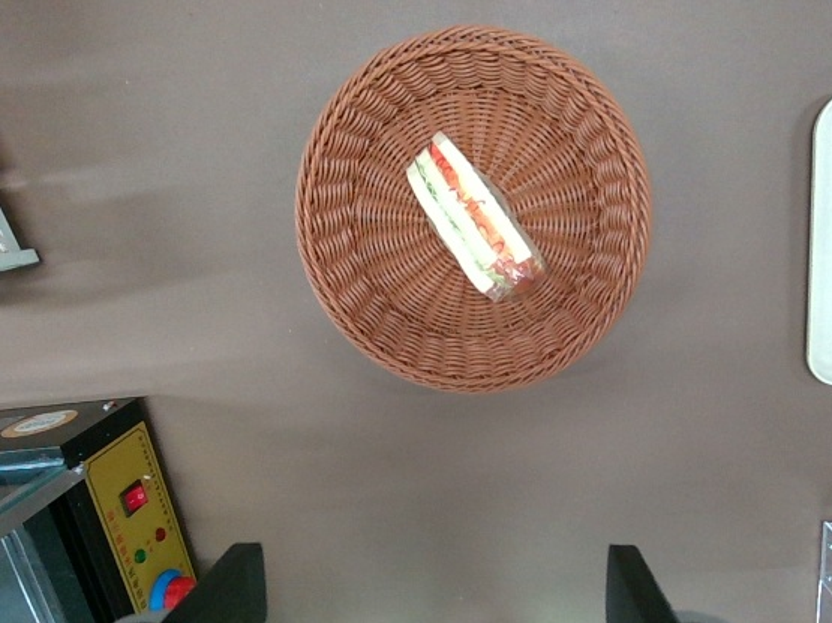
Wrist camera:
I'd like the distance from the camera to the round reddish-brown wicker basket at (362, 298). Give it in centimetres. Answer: ~52.7 centimetres
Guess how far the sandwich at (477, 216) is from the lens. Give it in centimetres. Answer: ~43.2 centimetres
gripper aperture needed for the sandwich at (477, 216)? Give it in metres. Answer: ~0.054 metres
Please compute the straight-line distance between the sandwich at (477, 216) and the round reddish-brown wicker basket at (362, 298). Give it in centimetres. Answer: ~15.1 centimetres
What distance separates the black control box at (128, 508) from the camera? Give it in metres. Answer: ~0.556 metres
